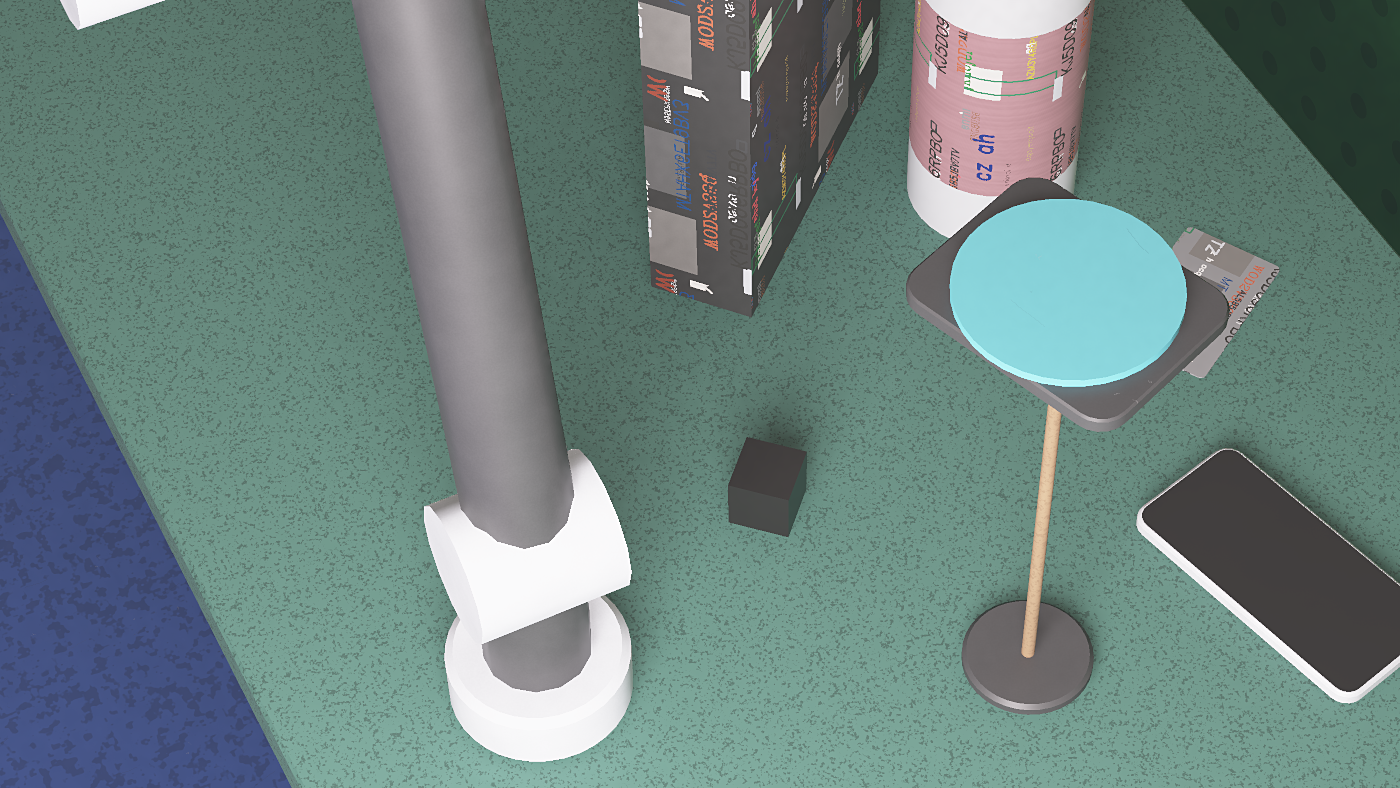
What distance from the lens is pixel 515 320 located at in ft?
4.41

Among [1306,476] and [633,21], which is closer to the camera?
[1306,476]

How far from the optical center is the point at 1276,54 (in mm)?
2360

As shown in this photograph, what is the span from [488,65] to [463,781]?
0.39 meters

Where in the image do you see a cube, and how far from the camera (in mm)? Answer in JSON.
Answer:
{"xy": [767, 487], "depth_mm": 1574}

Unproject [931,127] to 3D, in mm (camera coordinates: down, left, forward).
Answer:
(-134, -117, 1657)

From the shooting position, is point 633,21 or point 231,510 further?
point 633,21

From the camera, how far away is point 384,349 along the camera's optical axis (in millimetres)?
1670

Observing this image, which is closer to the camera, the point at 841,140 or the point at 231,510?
the point at 231,510

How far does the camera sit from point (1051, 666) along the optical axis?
5.039 feet

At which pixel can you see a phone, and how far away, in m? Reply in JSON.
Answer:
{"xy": [1281, 572], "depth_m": 1.566}

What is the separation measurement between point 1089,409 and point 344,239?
1.789ft

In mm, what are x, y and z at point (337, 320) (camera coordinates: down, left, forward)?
(-38, 185, 1682)

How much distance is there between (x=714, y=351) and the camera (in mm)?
1665

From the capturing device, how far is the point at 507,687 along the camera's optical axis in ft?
4.93

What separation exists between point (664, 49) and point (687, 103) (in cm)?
3.5

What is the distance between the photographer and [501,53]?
1795 mm

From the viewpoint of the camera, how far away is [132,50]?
5.911 ft

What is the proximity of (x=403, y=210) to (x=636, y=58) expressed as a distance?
0.50 m
